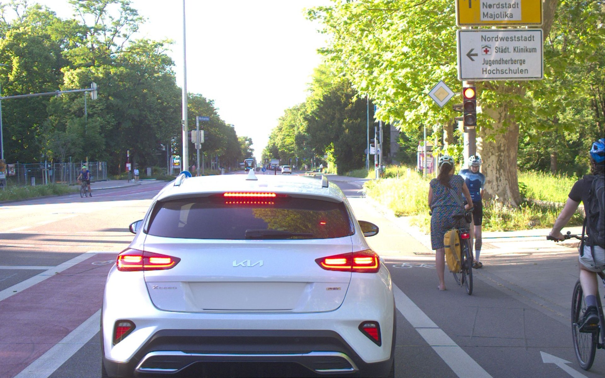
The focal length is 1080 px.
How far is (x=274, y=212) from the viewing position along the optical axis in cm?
645

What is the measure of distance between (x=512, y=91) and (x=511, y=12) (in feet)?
12.4

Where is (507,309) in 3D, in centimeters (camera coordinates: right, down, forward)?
(230, 137, 1197)

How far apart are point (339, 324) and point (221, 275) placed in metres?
0.73

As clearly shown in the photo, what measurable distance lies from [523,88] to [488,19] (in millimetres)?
3905

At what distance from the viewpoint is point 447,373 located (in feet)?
26.9

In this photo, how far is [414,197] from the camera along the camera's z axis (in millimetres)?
33527

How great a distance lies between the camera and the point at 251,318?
6.10m

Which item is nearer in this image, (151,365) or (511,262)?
(151,365)

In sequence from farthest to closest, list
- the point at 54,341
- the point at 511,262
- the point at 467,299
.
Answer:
the point at 511,262
the point at 467,299
the point at 54,341

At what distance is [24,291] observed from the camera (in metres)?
13.3

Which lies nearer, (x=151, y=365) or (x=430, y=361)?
(x=151, y=365)

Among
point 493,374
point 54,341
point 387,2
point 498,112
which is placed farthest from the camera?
point 387,2

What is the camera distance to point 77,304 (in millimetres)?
12136

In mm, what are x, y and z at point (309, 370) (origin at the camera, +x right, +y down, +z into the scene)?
(49, 1031, 6041)

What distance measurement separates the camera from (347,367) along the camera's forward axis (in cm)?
614

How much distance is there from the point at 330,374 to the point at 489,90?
61.7ft

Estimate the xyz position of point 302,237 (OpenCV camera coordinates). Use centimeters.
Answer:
(1, 30, 622)

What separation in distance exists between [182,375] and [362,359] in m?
1.02

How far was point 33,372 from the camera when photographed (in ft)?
26.5

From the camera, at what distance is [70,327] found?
1046 cm

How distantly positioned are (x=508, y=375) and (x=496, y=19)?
14.9m

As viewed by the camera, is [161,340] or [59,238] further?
[59,238]
